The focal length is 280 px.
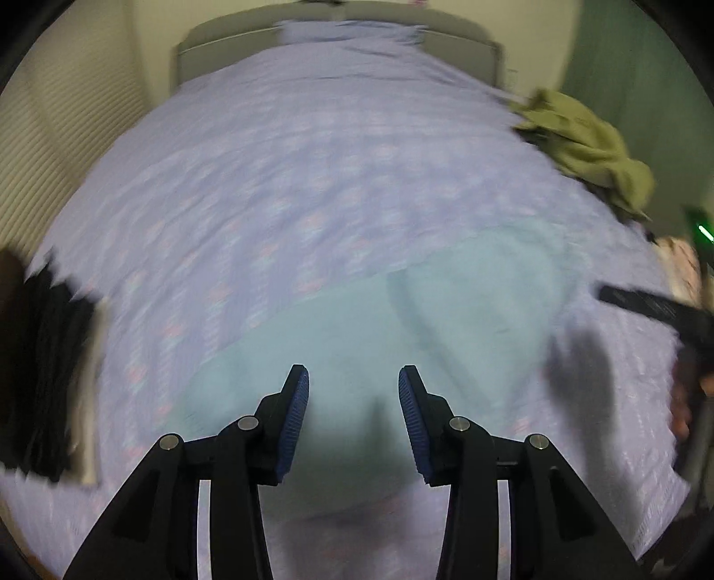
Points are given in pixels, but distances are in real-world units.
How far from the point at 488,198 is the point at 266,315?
0.374m

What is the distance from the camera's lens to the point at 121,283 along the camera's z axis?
10.68 inches

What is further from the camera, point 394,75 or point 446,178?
point 394,75

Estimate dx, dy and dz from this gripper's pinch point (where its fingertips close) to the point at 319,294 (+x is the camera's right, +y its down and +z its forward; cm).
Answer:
(-3.3, -4.4, 14.2)

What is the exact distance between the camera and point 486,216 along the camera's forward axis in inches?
14.11

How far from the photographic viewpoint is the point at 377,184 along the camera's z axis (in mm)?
365

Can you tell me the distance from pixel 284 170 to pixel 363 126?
207 millimetres

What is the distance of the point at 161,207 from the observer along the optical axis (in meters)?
0.337

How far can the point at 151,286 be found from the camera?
270 mm

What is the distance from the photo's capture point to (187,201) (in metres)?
0.341

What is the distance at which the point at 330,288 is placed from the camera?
276 millimetres

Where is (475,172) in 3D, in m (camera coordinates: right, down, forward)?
(0.221, -0.236, 0.416)

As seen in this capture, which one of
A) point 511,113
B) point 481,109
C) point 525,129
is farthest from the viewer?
point 511,113

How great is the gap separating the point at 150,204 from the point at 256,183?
197mm

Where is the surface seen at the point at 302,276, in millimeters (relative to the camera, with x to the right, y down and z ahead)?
(-52, -29, 282)

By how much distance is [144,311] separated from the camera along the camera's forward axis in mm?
254

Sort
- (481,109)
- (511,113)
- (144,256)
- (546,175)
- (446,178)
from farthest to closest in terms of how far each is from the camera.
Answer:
1. (511,113)
2. (481,109)
3. (546,175)
4. (446,178)
5. (144,256)

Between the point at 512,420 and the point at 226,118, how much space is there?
2.634 feet

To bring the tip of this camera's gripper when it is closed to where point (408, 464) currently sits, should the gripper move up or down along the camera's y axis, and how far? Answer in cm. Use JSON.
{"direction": "down", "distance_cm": 8.5}

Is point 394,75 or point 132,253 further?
point 394,75

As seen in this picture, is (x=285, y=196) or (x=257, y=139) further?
(x=257, y=139)

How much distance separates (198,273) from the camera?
279 millimetres

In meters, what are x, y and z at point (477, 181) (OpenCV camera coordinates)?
(0.214, -0.210, 0.402)

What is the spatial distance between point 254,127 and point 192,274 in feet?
1.262

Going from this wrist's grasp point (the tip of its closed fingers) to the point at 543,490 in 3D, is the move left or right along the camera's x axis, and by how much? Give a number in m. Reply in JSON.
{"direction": "right", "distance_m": 0.049}

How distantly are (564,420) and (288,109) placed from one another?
0.770 meters

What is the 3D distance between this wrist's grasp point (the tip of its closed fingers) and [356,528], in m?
0.156
